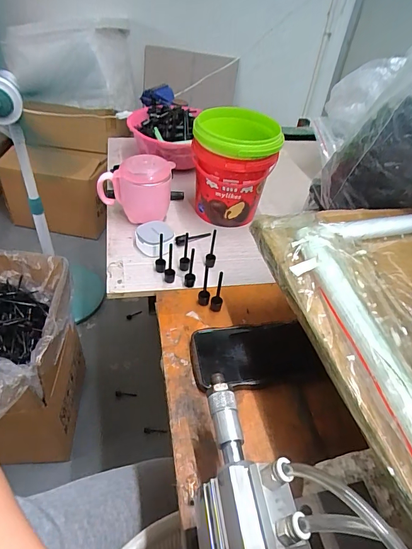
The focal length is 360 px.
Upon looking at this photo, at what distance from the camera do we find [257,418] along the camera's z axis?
373 mm

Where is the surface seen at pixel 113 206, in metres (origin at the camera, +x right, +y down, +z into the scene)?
(-0.155, -0.114, 0.607)

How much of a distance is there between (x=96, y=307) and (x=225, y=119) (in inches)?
36.39

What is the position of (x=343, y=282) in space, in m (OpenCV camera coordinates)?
(0.118, 0.007, 0.311)

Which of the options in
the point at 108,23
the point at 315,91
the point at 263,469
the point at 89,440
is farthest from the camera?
the point at 315,91

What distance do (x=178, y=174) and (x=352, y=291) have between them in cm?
50.1

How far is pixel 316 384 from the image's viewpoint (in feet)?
1.303

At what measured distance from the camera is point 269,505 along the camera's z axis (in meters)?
0.235

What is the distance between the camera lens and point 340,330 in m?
0.284

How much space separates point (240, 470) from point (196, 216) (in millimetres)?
443

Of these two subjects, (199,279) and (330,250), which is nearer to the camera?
(330,250)

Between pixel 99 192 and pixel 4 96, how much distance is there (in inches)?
18.40

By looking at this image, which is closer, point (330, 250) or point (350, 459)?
point (350, 459)

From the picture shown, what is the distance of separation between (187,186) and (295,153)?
0.315 m

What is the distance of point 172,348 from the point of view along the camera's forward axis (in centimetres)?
42.5

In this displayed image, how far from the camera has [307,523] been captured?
8.52 inches

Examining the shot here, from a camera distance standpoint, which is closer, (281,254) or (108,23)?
(281,254)

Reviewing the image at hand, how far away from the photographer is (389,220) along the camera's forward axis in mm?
387

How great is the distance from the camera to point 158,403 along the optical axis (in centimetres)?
110.9

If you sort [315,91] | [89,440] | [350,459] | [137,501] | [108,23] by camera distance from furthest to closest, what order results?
[315,91], [108,23], [89,440], [137,501], [350,459]

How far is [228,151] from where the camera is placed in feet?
1.669

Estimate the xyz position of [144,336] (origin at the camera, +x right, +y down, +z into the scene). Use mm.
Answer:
(-215, 217, 1272)

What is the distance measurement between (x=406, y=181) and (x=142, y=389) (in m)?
0.958
